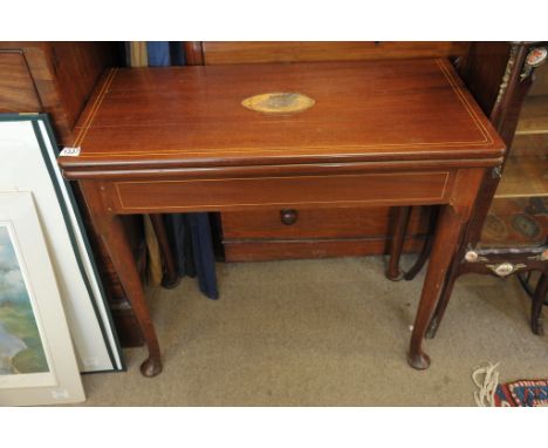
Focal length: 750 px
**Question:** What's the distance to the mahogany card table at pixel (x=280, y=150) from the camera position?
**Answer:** 1.44 meters

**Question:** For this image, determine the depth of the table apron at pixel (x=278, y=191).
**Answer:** 1.50 meters

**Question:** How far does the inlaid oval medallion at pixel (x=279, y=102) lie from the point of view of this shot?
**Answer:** 1.59 meters

